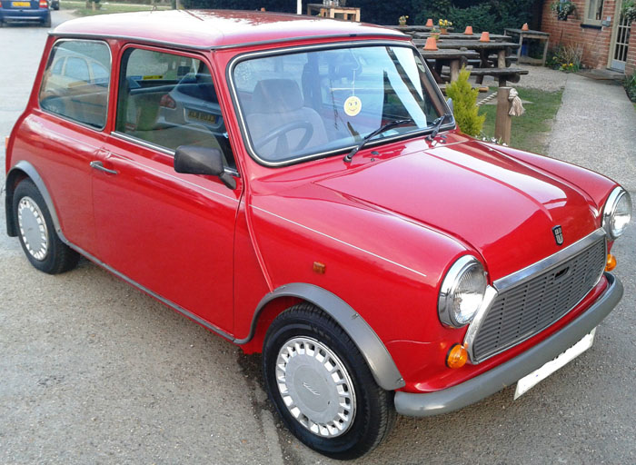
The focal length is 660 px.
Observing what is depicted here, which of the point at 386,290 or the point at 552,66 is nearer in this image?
the point at 386,290

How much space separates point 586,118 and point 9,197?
9.10m

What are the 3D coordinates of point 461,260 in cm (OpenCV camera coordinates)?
(57, 11, 265)

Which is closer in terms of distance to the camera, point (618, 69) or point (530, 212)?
point (530, 212)

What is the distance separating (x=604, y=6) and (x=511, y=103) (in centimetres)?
1058

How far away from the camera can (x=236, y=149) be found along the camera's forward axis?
3.28 meters

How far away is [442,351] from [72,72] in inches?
125

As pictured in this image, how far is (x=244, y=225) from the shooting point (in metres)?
3.20

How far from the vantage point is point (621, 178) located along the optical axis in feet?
24.7

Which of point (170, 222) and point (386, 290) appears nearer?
point (386, 290)

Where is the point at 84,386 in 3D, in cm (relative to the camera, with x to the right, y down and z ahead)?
(-130, 86, 370)

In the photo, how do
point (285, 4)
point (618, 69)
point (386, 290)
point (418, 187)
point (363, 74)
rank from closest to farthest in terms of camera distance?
point (386, 290)
point (418, 187)
point (363, 74)
point (618, 69)
point (285, 4)

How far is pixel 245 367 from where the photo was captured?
3.88 meters

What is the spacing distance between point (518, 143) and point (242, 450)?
22.6 feet

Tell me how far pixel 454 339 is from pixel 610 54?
15.2 metres

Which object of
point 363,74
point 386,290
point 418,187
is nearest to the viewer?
point 386,290

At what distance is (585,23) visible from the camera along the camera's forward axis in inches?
652

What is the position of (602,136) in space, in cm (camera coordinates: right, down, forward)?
(416, -140, 971)

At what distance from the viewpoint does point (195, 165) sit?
314 cm

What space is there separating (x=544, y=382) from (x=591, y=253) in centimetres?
83

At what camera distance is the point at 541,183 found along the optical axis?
3.38 metres

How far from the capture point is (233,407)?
3.53m

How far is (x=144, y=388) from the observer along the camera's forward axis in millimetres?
3688
